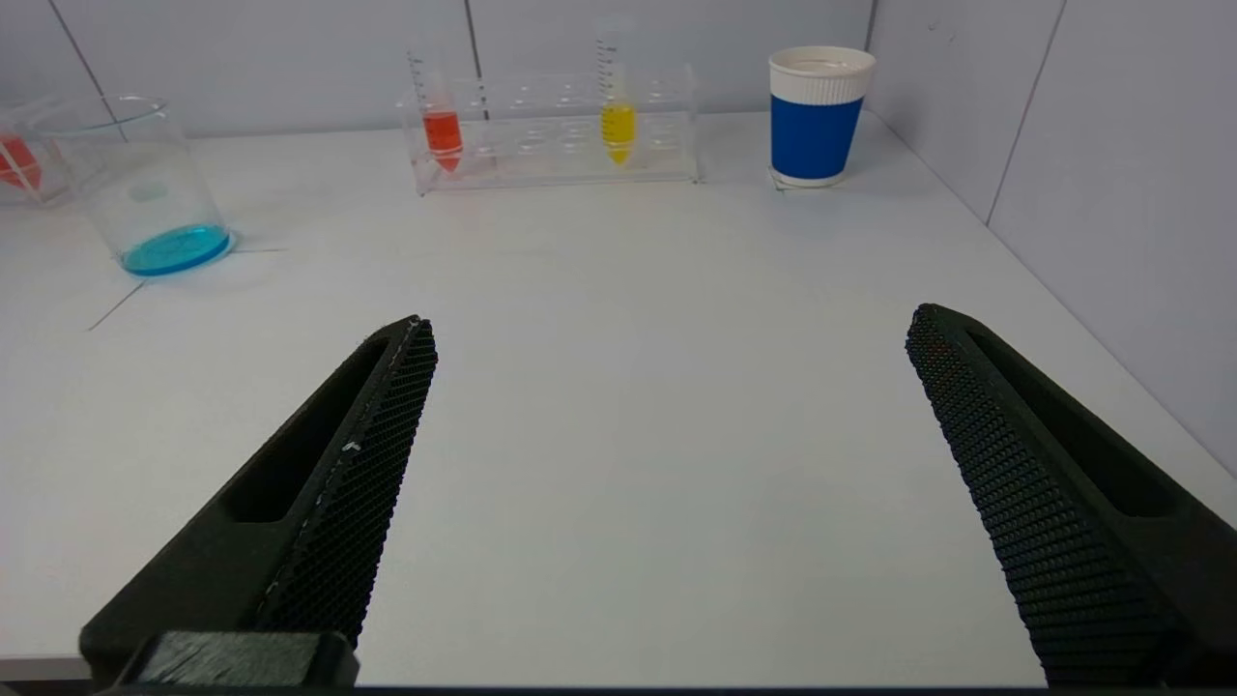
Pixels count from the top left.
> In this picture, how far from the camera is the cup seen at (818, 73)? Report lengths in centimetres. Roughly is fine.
44
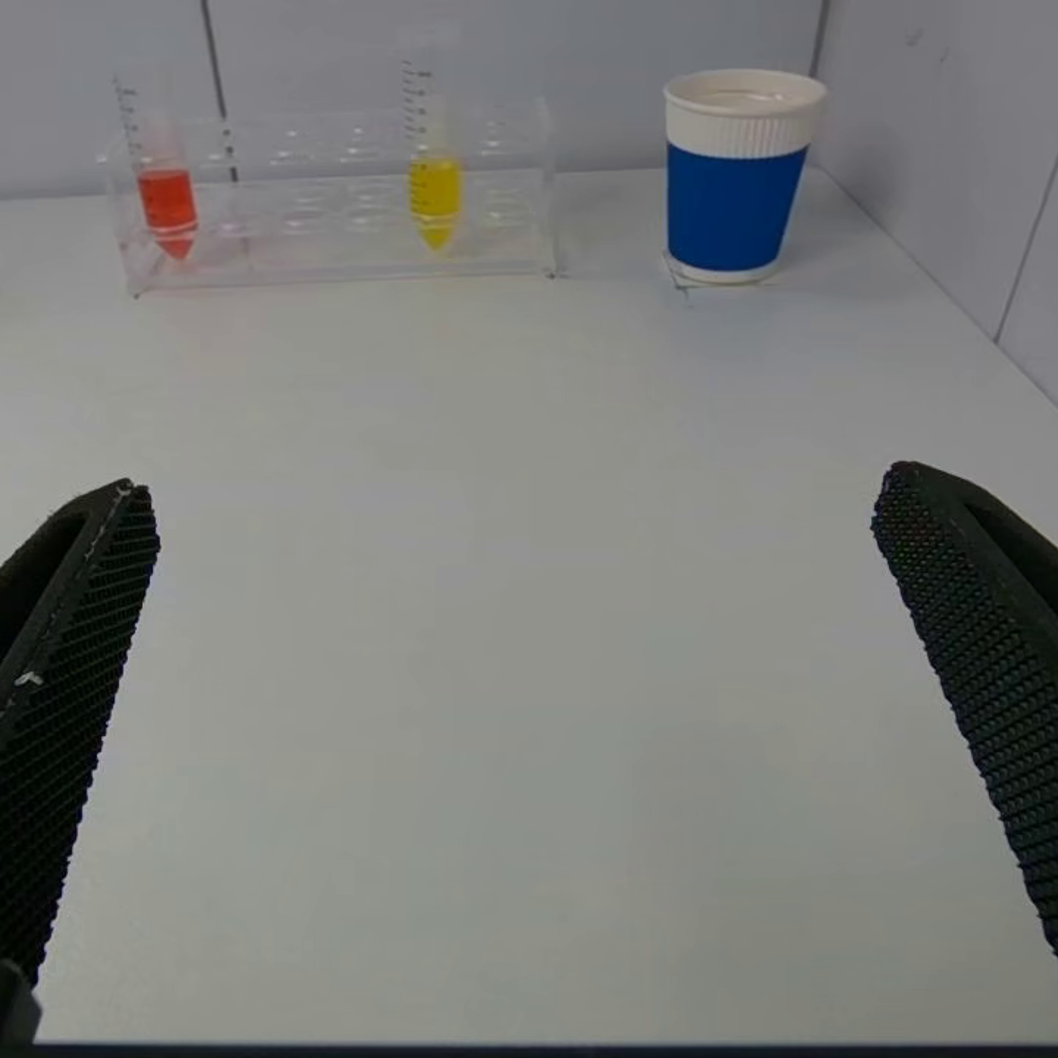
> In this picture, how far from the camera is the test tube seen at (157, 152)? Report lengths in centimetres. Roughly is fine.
52
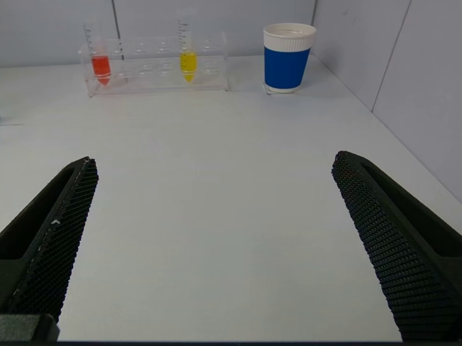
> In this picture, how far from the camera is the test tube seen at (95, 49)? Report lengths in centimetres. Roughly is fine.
51
